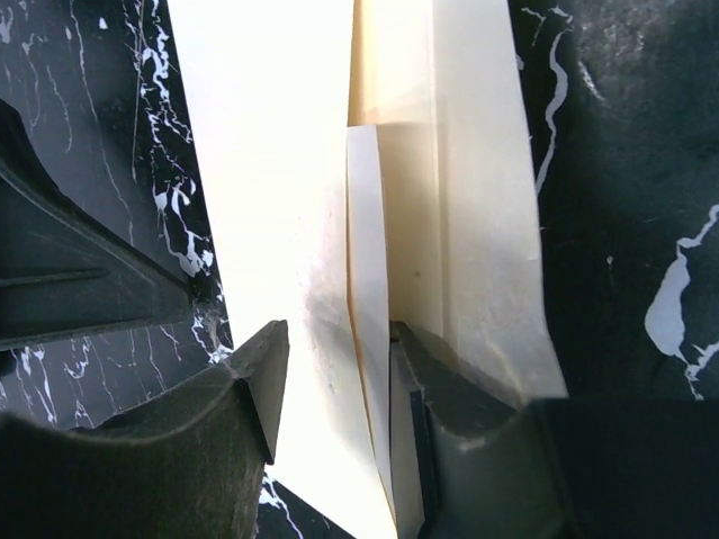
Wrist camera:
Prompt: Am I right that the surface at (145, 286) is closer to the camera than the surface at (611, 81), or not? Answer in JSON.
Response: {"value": false}

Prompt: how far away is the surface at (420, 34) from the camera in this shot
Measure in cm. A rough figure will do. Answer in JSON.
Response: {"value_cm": 13}

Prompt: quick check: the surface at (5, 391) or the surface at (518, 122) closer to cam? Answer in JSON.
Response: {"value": "surface at (518, 122)"}

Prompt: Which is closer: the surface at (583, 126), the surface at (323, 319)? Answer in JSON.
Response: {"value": "surface at (583, 126)"}

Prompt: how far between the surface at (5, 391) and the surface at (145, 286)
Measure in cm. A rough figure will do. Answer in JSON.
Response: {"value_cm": 34}

